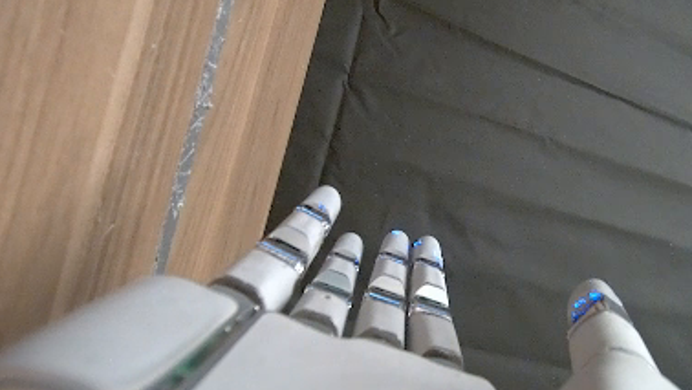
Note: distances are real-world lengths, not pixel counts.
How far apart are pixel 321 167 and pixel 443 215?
6.62 inches

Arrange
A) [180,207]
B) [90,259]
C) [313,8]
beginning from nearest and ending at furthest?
[90,259] → [180,207] → [313,8]

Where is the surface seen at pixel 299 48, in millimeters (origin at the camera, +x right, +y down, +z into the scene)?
(-43, -145, 489)

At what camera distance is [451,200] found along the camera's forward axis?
21.10 inches

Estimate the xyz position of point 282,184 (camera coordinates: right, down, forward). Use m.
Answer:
(-0.071, -0.010, 0.551)

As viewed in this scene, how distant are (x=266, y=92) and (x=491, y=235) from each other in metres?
0.32

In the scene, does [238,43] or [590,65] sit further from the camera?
[590,65]

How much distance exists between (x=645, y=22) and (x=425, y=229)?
0.42 m

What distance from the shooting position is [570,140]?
20.89 inches

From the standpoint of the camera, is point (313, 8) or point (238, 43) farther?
point (313, 8)

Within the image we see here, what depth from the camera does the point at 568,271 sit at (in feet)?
1.70

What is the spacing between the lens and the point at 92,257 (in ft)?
0.74

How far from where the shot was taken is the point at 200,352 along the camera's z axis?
0.07 meters

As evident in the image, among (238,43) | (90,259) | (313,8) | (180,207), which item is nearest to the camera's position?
(90,259)

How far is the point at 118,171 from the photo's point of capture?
0.23m

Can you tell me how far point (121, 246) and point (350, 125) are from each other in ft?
1.13

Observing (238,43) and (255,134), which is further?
(255,134)

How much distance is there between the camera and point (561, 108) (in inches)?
21.04

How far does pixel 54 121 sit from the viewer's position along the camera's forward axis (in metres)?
0.18

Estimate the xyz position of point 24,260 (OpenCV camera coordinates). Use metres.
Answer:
(-0.116, 0.025, 0.186)

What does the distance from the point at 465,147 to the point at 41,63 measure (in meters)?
0.45

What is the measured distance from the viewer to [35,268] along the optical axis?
192mm

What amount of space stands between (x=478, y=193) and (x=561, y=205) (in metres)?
0.12
